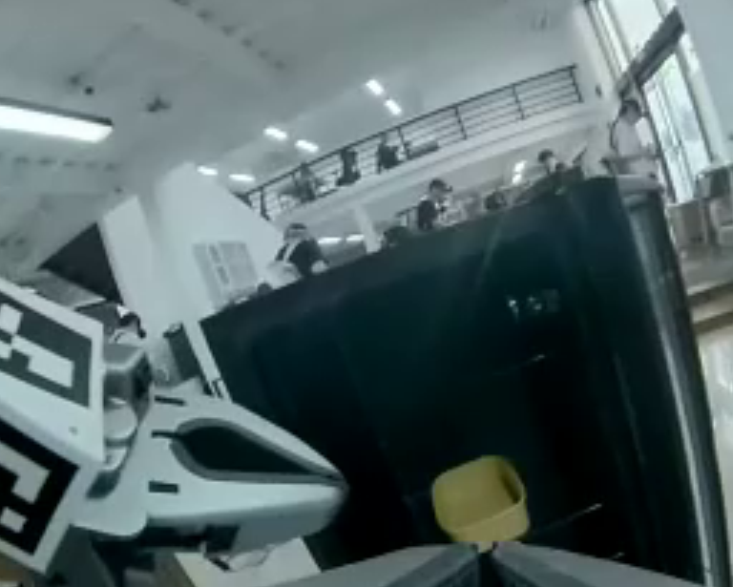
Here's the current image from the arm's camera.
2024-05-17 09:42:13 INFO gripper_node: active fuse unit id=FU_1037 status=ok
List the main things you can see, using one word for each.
People, railing, lights, windows, table, container, gripper, markers
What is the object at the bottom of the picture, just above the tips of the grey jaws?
It is a yellow container that looks like a small cup or bowl.
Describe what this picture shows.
A tilted view from a gripper shows a dark tabletop in a bright, high-ceilinged room, with several people in the background and a railed balcony above.
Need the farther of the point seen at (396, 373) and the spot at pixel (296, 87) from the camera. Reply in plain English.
The spot at pixel (296, 87) is farther.
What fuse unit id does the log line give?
The fuse unit id in the log line is FU_1037.
